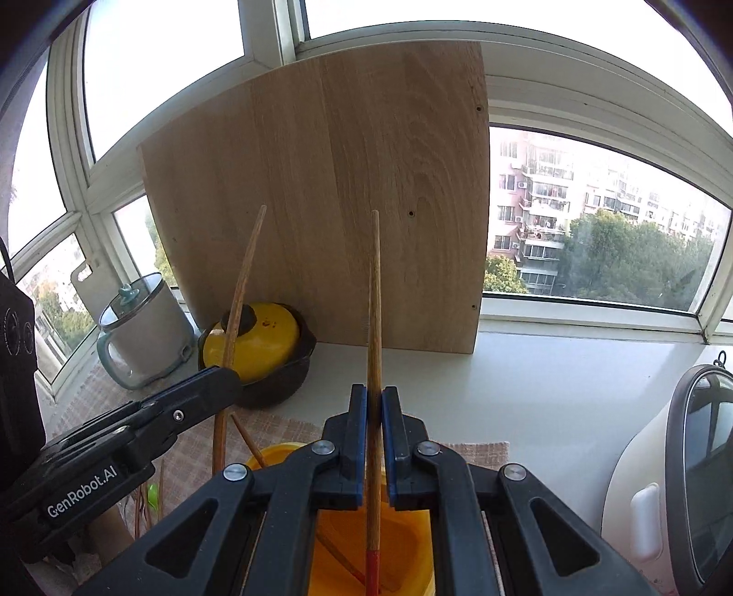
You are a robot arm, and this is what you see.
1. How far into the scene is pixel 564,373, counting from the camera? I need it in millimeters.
343 mm.
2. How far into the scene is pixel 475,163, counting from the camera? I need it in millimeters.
249 mm.
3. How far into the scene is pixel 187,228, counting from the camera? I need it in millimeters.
386 mm.
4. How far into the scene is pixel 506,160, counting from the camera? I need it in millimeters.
313 mm.
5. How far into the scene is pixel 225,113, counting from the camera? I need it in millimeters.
260 mm.
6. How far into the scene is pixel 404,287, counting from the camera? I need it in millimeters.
364 mm.
